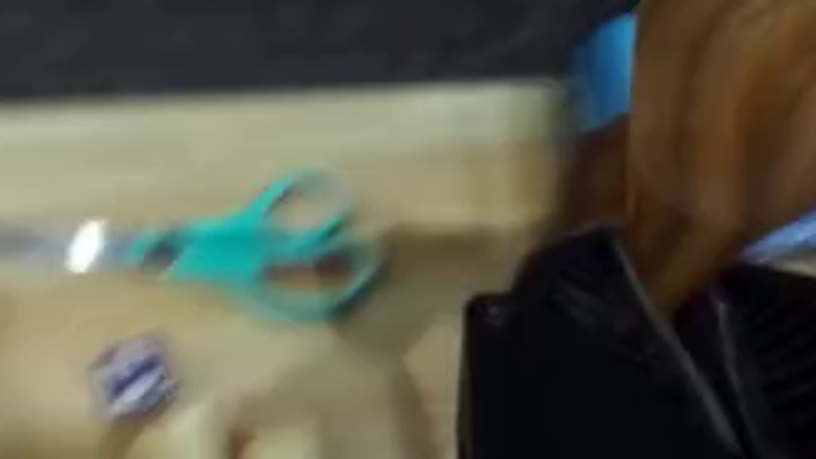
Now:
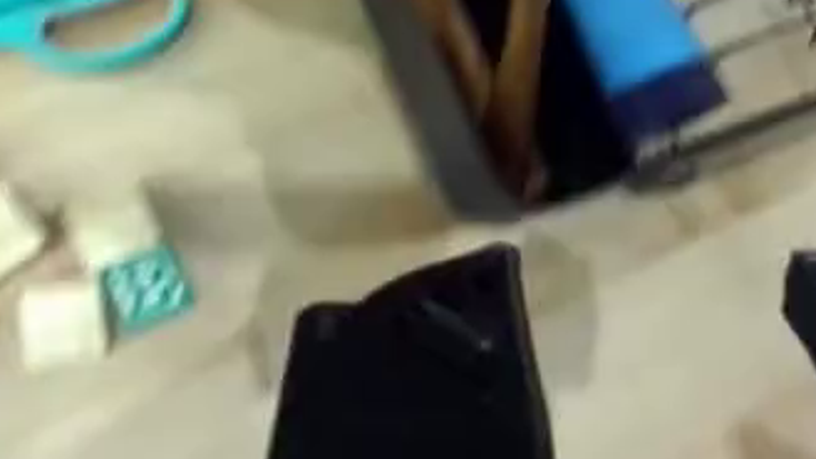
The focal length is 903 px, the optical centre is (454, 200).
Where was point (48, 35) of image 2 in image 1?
[260, 277]
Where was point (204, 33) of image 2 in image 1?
[378, 302]
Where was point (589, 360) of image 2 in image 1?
out of view
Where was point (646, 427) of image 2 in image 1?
out of view
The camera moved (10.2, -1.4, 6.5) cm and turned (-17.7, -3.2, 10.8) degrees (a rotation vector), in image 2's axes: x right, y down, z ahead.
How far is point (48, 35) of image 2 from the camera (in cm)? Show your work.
Match in image 1: (260, 277)
Lens distortion: small
Without the rotation = (260, 277) rotated by (17.7, 3.2, -10.8) degrees = (301, 28)
Parallax in x = 301 − 48 = 253 px
Pixels from centre = 301 − 454 = -153 px
Depth = (focal length × move right − pixels from centre × move ahead) / parallax = (903 × 10.2 − (-153) × 6.5) / 253 = (9210.6 − (-994.5)) / 253 = 10205.1 / 253 = 40.3 cm
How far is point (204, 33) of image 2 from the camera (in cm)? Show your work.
Match in image 1: (378, 302)
Lens distortion: small
Without the rotation = (378, 302) rotated by (17.7, 3.2, -10.8) degrees = (422, 30)
Parallax in x = 422 − 204 = 218 px
Pixels from centre = 422 − 454 = -32 px
Depth = (focal length × move right − pixels from centre × move ahead) / parallax = (903 × 10.2 − (-32) × 6.5) / 218 = (9210.6 − (-208)) / 218 = 9418.6 / 218 = 43.2 cm
